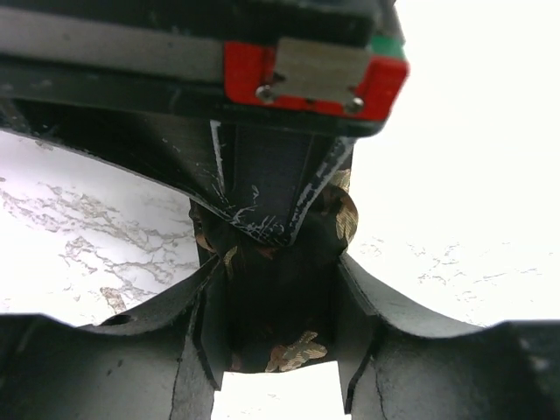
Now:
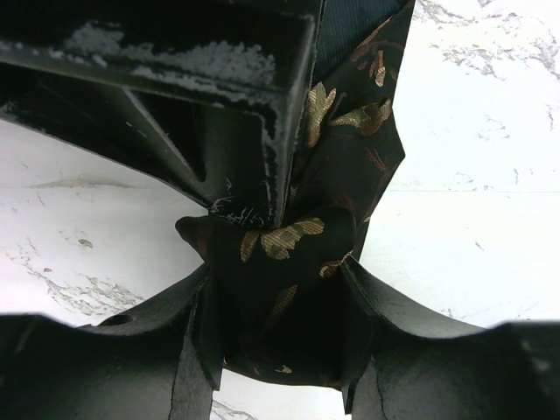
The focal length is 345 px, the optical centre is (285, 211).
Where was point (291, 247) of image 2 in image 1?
moved
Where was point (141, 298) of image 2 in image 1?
[113, 210]
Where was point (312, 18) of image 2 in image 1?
moved
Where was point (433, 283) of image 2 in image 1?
[431, 183]
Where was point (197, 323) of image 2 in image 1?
on the gripper
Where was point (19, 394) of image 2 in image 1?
on the gripper
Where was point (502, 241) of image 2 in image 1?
[504, 133]
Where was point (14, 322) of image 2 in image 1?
on the gripper
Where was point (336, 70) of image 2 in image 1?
moved
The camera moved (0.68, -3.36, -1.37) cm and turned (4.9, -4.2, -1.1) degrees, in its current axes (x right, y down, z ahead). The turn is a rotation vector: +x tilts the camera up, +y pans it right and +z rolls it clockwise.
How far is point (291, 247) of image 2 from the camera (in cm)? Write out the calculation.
Match in image 1: it moved, so can't triangulate
Depth ≈ 11.2 cm
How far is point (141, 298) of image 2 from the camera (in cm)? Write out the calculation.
Match in image 1: (113, 210)
Lens distortion: small
With the camera's turn undone = (113, 210) rotated by (-4.9, 4.2, 1.1) degrees = (143, 236)
Parallax in y = 236 − 298 = -62 px
Pixels from centre = 236 − 211 = 25 px
Depth = (focal length × move down − pixels from centre × move ahead) / parallax = (345 × (-3.36) − 25 × (-1.37)) / (-62) = (-1159.2 − (-34.25)) / (-62) = -1124.95 / (-62) = 18.1 cm
